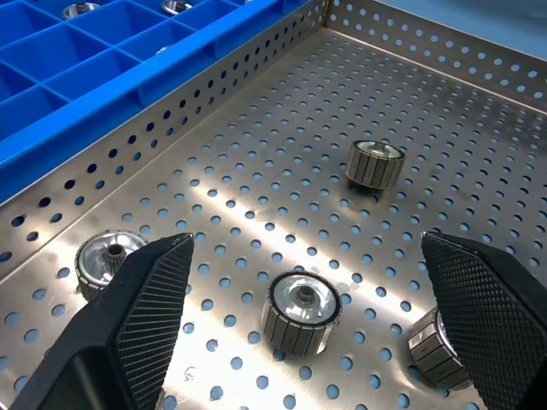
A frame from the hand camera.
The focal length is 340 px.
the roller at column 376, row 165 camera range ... 9 in
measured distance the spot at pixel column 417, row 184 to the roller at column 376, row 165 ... 2 in
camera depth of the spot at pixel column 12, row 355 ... 6 in
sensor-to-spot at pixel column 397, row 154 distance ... 10 in
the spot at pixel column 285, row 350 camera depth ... 7 in
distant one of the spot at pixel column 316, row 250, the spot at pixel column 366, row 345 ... The spot at pixel column 316, row 250
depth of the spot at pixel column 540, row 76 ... 13 in
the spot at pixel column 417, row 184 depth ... 11 in
